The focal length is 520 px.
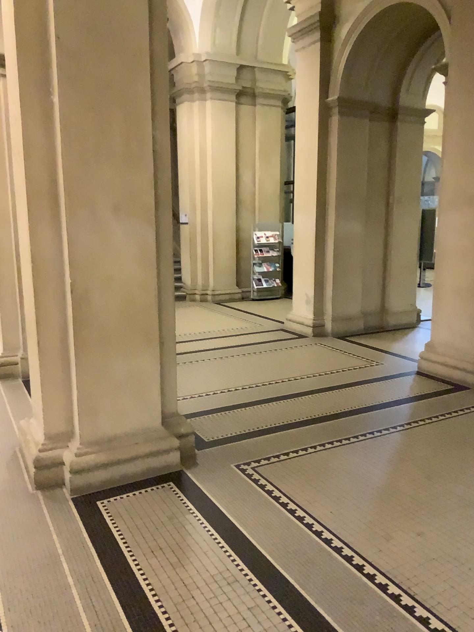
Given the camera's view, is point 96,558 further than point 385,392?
No

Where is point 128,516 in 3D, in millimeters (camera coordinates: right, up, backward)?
(-600, -1153, -2922)

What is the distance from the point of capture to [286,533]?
275 cm

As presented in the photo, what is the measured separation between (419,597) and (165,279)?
7.45 ft

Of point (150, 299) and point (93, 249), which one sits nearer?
point (93, 249)

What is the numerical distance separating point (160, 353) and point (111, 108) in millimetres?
1547

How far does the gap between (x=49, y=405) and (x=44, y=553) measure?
985 mm

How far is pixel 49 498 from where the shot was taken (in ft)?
10.3

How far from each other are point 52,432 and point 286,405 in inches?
81.4

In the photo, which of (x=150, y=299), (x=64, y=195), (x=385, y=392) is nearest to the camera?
(x=64, y=195)

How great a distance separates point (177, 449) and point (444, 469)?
1761 millimetres

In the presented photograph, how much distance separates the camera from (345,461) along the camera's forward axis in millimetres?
3555

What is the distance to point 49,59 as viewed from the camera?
2.99 meters

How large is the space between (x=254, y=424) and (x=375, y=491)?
4.18ft

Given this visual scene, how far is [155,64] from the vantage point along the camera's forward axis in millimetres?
3164

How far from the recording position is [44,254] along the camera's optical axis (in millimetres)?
3264

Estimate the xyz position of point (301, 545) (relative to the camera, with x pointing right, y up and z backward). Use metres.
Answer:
(0.33, -1.19, -2.64)

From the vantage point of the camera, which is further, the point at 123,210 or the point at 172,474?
the point at 172,474

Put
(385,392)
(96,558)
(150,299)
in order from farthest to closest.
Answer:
(385,392) > (150,299) > (96,558)

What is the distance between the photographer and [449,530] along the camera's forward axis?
277 cm

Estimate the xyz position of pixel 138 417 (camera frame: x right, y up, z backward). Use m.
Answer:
(-0.64, -0.71, -3.46)

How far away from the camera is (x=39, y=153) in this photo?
313cm

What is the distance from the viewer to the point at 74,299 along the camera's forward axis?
10.4 feet
